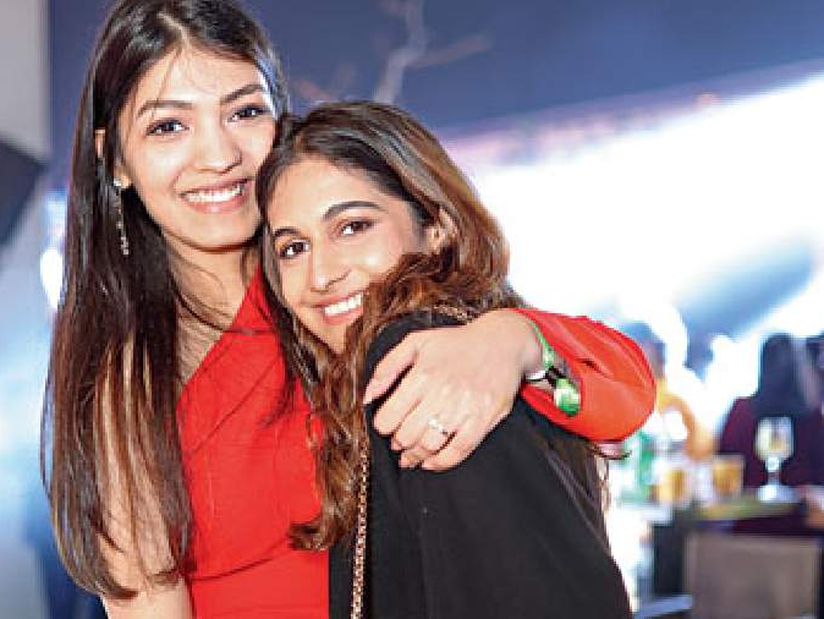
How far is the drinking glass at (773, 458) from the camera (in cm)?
521.9
